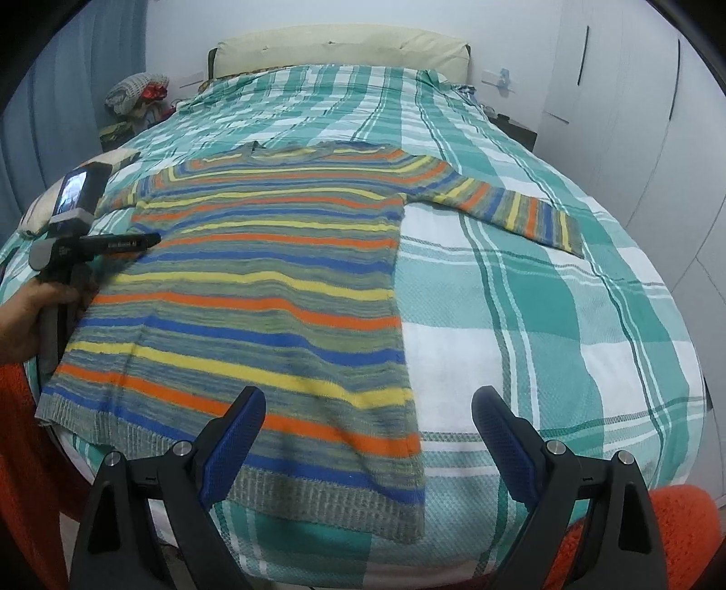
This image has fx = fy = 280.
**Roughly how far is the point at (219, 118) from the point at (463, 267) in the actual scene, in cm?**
117 centimetres.

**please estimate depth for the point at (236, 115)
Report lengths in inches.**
32 inches.

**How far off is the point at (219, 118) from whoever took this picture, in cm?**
81 centimetres.

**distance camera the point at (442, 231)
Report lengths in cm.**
28 centimetres.

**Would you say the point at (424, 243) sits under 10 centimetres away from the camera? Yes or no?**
No.

